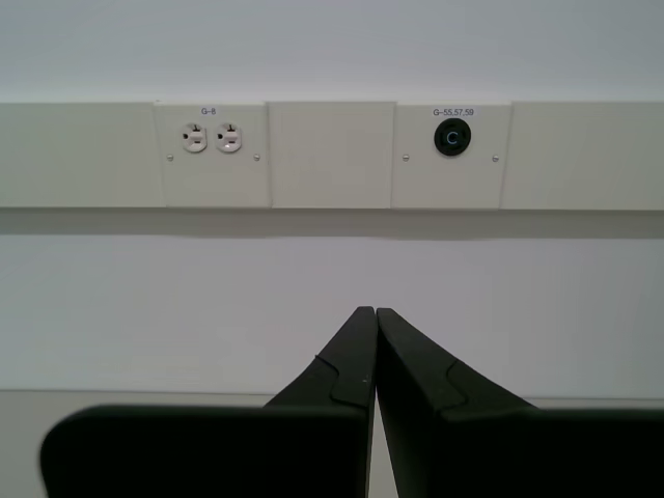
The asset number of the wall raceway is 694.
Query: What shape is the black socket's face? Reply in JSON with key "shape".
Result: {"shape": "round"}
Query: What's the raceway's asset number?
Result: 694
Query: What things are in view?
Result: Wall, raceway, power sockets, labels, gripper fingers
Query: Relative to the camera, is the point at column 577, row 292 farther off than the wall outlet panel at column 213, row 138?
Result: Yes
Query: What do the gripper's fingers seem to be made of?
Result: Black plastic or rubber
